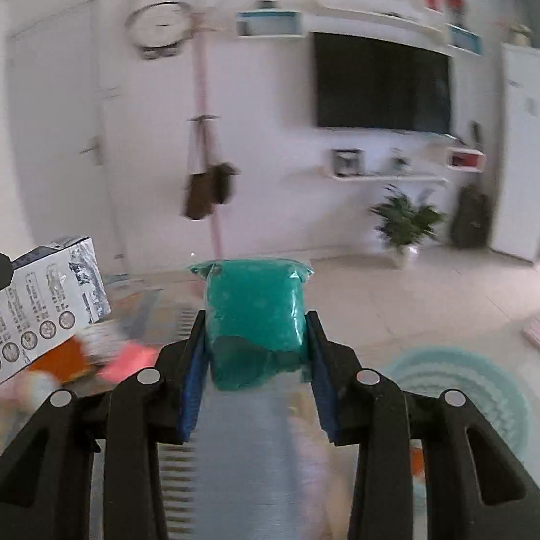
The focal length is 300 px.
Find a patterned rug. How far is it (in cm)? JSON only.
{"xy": [240, 467], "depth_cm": 20.5}
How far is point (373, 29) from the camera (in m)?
1.41
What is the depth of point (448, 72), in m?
1.49
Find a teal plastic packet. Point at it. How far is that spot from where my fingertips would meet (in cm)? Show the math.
Where the fingertips would meet: at (262, 331), depth ≈ 12.9 cm
Teal plastic packet: at (255, 322), depth ≈ 9.9 cm
Ahead = object depth − fingertip depth = 9.9 − 12.9 = -3.0 cm
Right of the fingertips ≈ -0.3 cm
Down from the fingertips ≈ -1.2 cm
Distance = √(ahead² + right² + down²) = √((-3.0)² + (-0.3)² + (-1.2)²) = 3.2 cm
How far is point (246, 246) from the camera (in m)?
1.96
